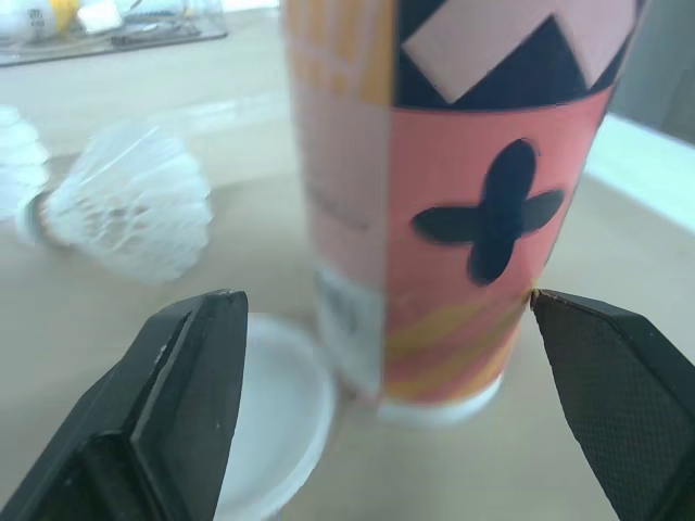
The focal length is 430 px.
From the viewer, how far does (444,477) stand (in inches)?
4.18

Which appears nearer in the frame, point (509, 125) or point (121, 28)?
point (509, 125)

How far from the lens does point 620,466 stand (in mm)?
69

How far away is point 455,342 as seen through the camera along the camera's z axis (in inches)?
3.96

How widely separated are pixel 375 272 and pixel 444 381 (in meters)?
0.038

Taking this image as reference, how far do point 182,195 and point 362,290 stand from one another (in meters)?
0.118

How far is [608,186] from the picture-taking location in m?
0.226

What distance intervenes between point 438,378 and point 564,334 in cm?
3.5

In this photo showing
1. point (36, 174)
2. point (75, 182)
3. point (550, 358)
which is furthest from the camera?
point (36, 174)

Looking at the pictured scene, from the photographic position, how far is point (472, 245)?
8.4cm

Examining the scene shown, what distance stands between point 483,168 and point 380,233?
2.4 centimetres

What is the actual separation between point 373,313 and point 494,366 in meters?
0.039

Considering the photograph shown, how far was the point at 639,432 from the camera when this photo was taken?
6.5cm

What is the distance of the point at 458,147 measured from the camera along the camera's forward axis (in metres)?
0.072

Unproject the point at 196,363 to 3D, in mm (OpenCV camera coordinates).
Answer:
(-24, 16, 65)

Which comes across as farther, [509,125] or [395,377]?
[395,377]

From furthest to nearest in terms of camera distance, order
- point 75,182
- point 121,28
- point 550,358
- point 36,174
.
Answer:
point 121,28 > point 36,174 > point 75,182 > point 550,358

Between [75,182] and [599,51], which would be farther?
[75,182]

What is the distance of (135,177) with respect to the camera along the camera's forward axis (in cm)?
16.9

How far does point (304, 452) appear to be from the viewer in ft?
0.370

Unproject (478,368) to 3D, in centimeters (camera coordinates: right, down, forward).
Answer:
(3.3, 2.8, 11.0)

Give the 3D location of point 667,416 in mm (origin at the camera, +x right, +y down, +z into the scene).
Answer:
(45, 22, 60)

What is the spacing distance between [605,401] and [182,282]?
6.10 inches
